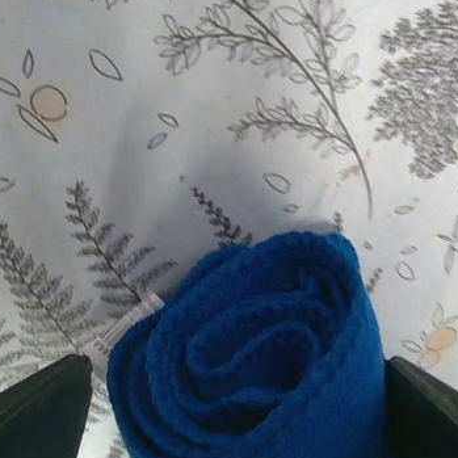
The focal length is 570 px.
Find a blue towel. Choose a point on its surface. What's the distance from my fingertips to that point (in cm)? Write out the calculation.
Where the fingertips would meet: at (233, 368), depth ≈ 14.9 cm
Blue towel: at (247, 370), depth ≈ 14.1 cm
Forward = object depth − fingertip depth = 14.1 − 14.9 = -0.8 cm
Right of the fingertips ≈ 0.3 cm
Down from the fingertips ≈ 0.0 cm
Total distance = √(forward² + right² + down²) = √((-0.8)² + 0.3² + 0.0²) = 0.9 cm
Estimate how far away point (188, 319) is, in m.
0.145
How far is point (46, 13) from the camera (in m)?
0.108
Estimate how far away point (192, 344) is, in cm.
14.3
